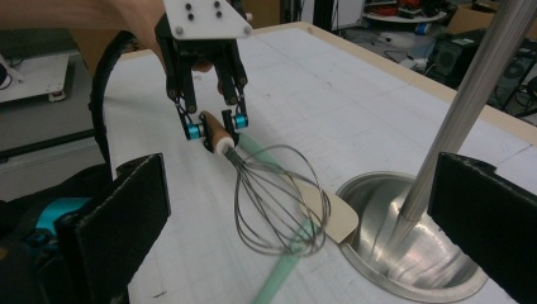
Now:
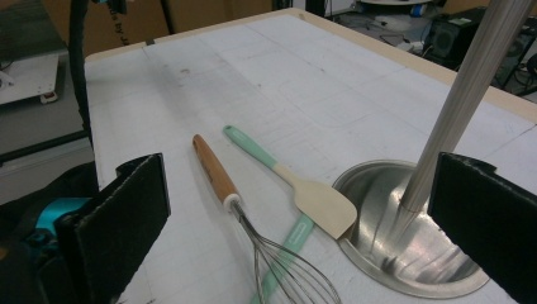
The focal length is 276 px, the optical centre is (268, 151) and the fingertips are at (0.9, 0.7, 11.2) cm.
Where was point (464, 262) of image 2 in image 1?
[459, 271]
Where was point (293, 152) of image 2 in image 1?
[299, 160]
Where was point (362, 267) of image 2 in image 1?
[362, 271]
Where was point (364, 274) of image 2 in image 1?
[363, 277]
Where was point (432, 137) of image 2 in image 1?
[431, 150]
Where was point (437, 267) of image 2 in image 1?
[433, 274]
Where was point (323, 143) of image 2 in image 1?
[328, 153]
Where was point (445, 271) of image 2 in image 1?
[440, 278]
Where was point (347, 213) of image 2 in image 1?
[349, 219]
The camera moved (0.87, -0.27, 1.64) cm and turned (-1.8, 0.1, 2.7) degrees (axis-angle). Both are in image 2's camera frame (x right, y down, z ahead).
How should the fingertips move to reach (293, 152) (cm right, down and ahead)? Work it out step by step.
Match in image 1: (299, 160)
Lens distortion: small
Corrected for the turn = (299, 160) rotated by (1.8, -0.1, -2.7) degrees = (299, 150)
Shift in x = 299 - 293 = 6 px, too small to triangulate
Depth ≈ 33.3 cm
Right of the camera = (x - centre x) × depth / focal length = (293 - 268) × 33.3 / 276 = 3.0 cm
Down from the camera = (y - centre y) × depth / focal length = (152 - 151) × 33.3 / 276 = 0.1 cm
From the fingertips = (right, down, depth) - fingertips = (3.0, 0.1, 33.3) - (0.9, 0.7, 11.2) = (2.1, -0.6, 22.1) cm
Between the fingers? no
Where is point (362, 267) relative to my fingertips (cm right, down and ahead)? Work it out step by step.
Match in image 1: (362, 271)
Lens distortion: small
Corrected for the turn = (362, 271) rotated by (1.8, -0.1, -2.7) degrees = (366, 256)
Shift in y = 256 - 267 = -11 px
Pixels from centre = 256 - 151 = 105 px
Depth = (focal length × move down - pixels from centre × move ahead) / shift = (276 × (-0.27) - 105 × 1.64) / (-11) = (-74.52 - 172.2) / (-11) = -246.72 / (-11) = 22.4 cm
Right of the camera = (x - centre x) × depth / focal length = (362 - 268) × 22.4 / 276 = 7.6 cm
Down from the camera = (y - centre y) × depth / focal length = (267 - 151) × 22.4 / 276 = 9.4 cm
From the fingertips = (right, down, depth) - fingertips = (7.6, 9.4, 22.4) - (0.9, 0.7, 11.2) = (6.7, 8.7, 11.2) cm
Between the fingers? no
